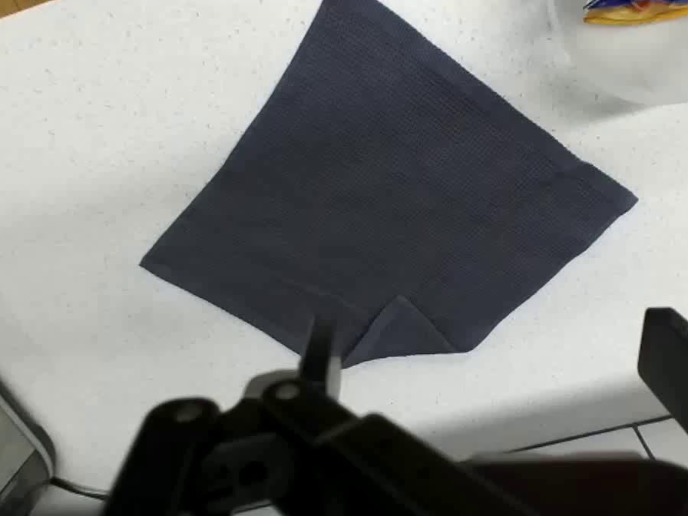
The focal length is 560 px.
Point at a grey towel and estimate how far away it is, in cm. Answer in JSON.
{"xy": [395, 208], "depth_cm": 55.6}
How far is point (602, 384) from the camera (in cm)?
67.3
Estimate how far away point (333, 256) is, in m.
0.581
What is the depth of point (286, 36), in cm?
47.9
